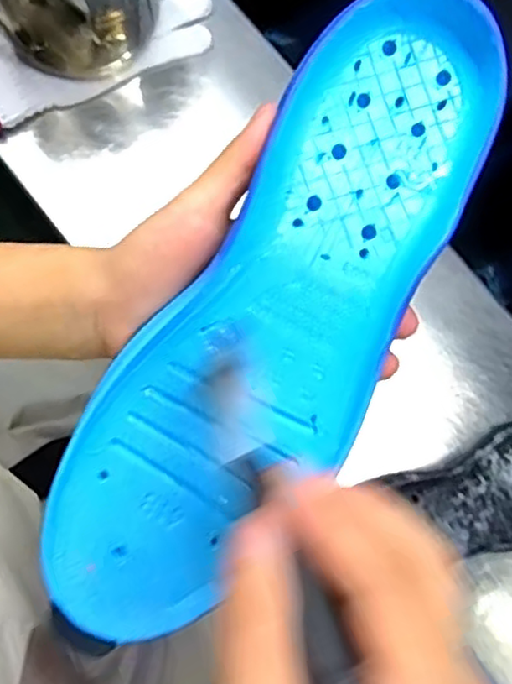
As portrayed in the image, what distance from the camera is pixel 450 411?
1.714 feet

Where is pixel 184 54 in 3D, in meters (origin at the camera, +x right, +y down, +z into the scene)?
(-0.060, -0.241, 0.560)

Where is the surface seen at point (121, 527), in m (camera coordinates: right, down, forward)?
(-0.055, 0.076, 0.272)

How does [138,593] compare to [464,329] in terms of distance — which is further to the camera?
[464,329]

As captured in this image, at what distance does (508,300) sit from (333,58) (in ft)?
1.303

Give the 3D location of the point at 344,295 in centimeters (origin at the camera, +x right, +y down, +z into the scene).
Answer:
(3.6, -1.9, 27.9)

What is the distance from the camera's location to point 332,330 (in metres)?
0.280

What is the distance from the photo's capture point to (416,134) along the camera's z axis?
0.278m

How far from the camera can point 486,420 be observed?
51.8cm

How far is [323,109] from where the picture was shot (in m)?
0.272

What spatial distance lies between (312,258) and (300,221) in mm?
15

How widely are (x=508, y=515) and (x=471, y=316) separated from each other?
15.3 centimetres

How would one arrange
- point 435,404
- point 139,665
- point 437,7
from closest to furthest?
point 437,7, point 139,665, point 435,404

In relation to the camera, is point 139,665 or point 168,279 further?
point 139,665

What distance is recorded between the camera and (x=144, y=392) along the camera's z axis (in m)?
0.275

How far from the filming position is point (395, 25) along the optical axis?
26.8 cm

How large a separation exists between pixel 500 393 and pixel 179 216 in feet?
1.153

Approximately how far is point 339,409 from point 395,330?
0.131 feet

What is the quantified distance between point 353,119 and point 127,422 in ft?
0.508

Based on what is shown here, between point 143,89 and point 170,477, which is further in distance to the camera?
point 143,89

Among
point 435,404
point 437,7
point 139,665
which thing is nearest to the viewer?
point 437,7

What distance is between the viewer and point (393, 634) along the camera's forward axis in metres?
0.173

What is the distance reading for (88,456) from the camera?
271mm
